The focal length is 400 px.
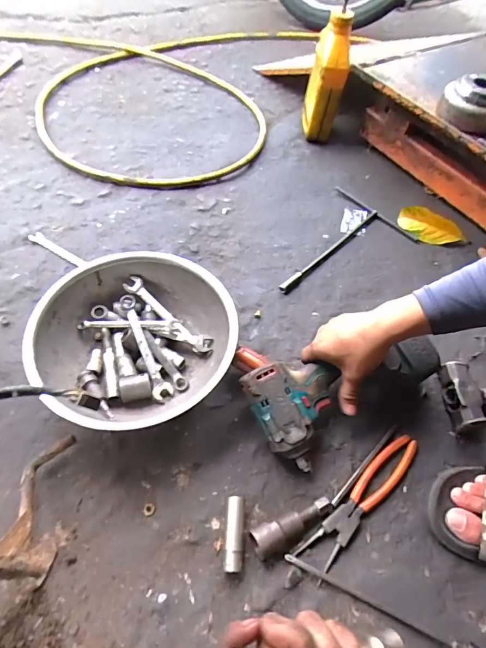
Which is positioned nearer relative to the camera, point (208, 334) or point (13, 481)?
point (13, 481)

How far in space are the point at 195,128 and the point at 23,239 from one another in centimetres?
46.6

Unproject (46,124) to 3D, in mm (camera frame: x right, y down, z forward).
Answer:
(-449, -455, 914)

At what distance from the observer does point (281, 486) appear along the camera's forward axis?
20.34 inches

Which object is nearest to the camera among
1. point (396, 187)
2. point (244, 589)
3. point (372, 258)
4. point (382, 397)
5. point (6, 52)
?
point (244, 589)

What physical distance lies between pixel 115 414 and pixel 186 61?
3.363ft

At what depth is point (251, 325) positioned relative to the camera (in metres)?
0.65

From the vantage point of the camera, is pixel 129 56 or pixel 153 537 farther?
pixel 129 56

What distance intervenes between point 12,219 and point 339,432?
67.9 centimetres

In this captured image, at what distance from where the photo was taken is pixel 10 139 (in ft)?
2.90

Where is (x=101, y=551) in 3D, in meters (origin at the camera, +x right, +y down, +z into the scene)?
(-0.163, 0.261, 0.459)

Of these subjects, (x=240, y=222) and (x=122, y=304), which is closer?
(x=122, y=304)

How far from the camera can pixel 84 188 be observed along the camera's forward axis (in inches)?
31.56

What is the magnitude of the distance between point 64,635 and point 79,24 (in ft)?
4.91

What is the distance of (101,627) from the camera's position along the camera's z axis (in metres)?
0.42

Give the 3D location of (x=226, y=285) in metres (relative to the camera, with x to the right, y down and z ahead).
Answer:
(-0.027, -0.066, 0.680)

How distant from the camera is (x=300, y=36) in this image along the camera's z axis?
4.193 ft

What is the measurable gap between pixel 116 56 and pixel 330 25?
62.5cm

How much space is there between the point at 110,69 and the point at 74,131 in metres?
0.29

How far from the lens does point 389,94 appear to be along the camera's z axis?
0.74 metres

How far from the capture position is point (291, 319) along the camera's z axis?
65.3cm

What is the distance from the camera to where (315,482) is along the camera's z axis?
52.3 centimetres

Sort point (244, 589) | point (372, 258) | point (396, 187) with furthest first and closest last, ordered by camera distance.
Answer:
1. point (396, 187)
2. point (372, 258)
3. point (244, 589)
